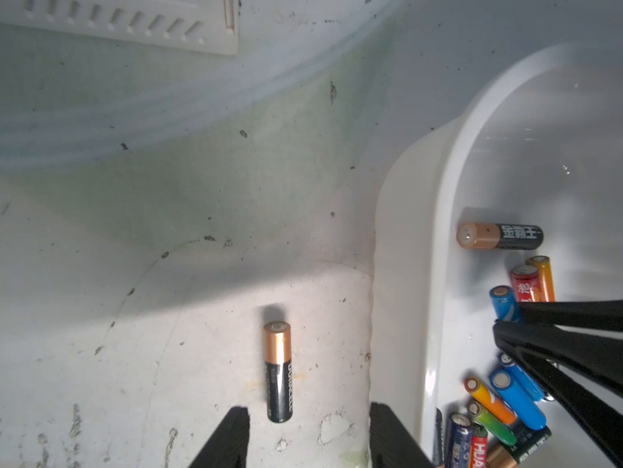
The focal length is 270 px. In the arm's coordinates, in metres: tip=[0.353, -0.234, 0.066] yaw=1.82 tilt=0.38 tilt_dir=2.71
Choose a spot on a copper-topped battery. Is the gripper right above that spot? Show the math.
Copper-topped battery: pixel (278, 329)
Spot straight below the gripper: (289, 348)
Error right in the image ≈ -0.004 m
Error up in the image ≈ 0.009 m
Image right, in the arm's axes = (cos(yaw), sin(yaw)) = (cos(1.82), sin(1.82)) = (-0.247, 0.969)
Image up, in the arm's axes = (-sin(yaw), cos(yaw)) = (-0.969, -0.247)
Move = error right × image right + error up × image up = -0.004 × (-0.247, 0.969) + 0.009 × (-0.969, -0.247) = (-0.008, -0.006) m
New position = tip + move = (0.353, -0.234) + (-0.008, -0.006) = (0.345, -0.240) m
Distance to move = √((-0.008)² + (-0.006)²) = 0.010 m
Lined up (within 0.02 m)? 0.010 < 0.02, so yes
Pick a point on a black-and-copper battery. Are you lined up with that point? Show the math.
Black-and-copper battery: pixel (278, 365)
Spot straight below the gripper: (289, 348)
Error right in the image ≈ -0.005 m
Error up in the image ≈ -0.008 m
Image right, in the arm's axes = (cos(yaw), sin(yaw)) = (cos(1.82), sin(1.82)) = (-0.247, 0.969)
Image up, in the arm's axes = (-sin(yaw), cos(yaw)) = (-0.969, -0.247)
Move = error right × image right + error up × image up = -0.005 × (-0.247, 0.969) + (-0.008) × (-0.969, -0.247) = (0.009, -0.003) m
New position = tip + move = (0.353, -0.234) + (0.009, -0.003) = (0.362, -0.237) m
Distance to move = √(0.009² + (-0.003)²) = 0.009 m
Lined up (within 0.02 m)? 0.009 < 0.02, so yes
